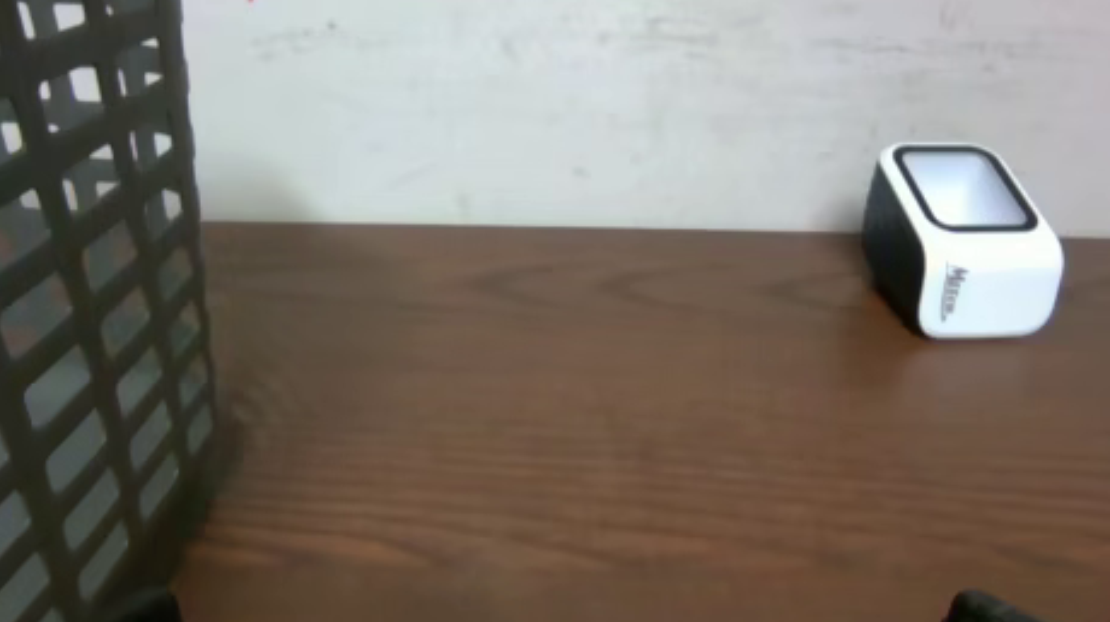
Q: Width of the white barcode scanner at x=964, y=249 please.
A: 117 millimetres
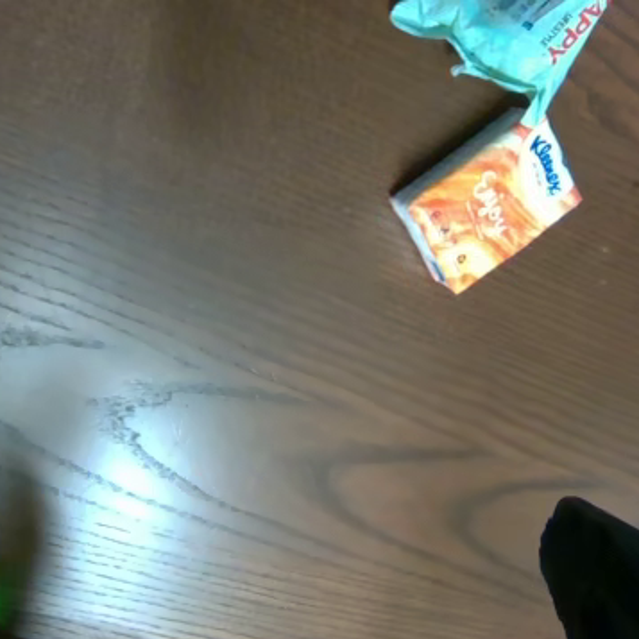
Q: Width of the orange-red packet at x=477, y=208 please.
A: 75 millimetres
